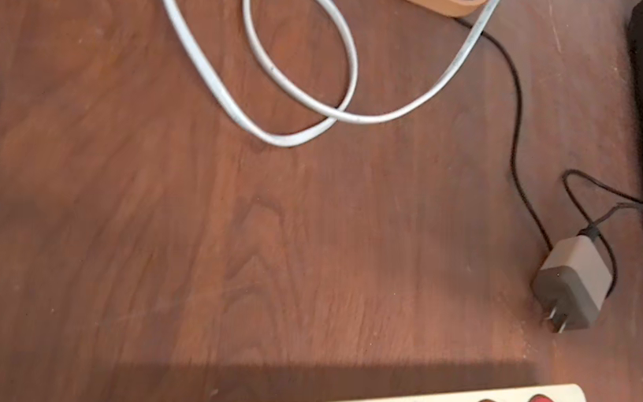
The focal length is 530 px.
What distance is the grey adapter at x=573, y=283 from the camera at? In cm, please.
In this image, the depth of the grey adapter at x=573, y=283 is roughly 30.6 cm.
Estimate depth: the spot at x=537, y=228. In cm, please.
Measured from the camera, the spot at x=537, y=228 is 34.6 cm away.
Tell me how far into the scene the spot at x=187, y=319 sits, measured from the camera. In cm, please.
In camera coordinates, the spot at x=187, y=319 has a depth of 19.0 cm.
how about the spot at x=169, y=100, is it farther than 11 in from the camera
no
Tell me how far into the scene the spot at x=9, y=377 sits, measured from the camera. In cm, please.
The depth of the spot at x=9, y=377 is 15.4 cm.
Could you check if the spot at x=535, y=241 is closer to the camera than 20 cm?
no
